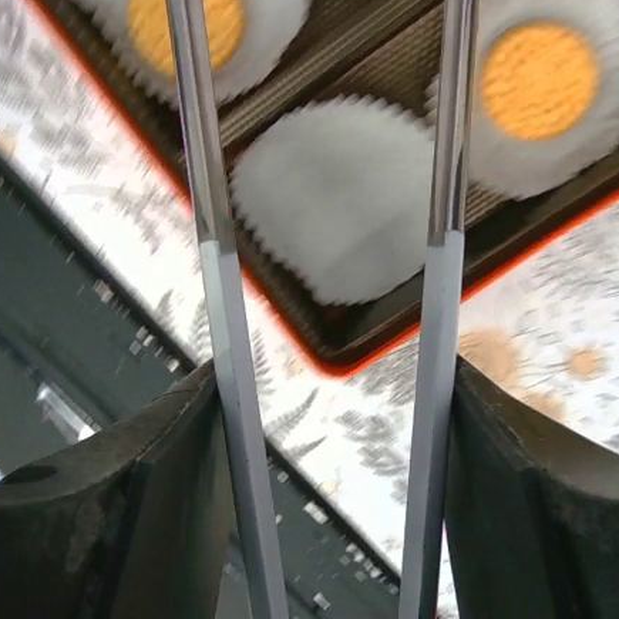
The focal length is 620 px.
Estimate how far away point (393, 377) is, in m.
0.32
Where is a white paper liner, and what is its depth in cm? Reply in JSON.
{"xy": [332, 174], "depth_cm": 27.0}
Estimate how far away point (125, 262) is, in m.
0.30
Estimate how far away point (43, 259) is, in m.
0.30
